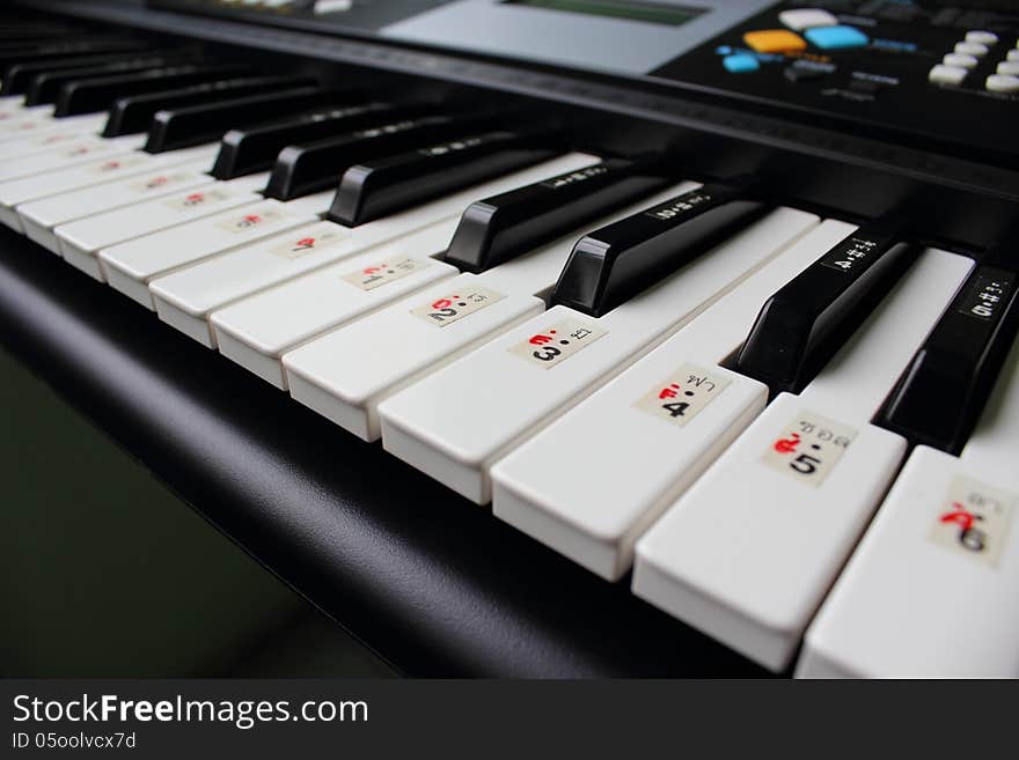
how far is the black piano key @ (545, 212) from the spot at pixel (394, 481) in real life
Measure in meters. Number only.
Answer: 0.090
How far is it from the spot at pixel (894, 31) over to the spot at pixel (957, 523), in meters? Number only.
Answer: 0.185
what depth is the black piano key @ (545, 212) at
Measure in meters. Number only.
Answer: 0.260
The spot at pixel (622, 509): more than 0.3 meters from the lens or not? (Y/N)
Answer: N
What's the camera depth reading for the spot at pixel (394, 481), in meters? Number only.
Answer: 0.204
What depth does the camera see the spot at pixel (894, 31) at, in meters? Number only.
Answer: 0.297
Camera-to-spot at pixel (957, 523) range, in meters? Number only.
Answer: 0.166
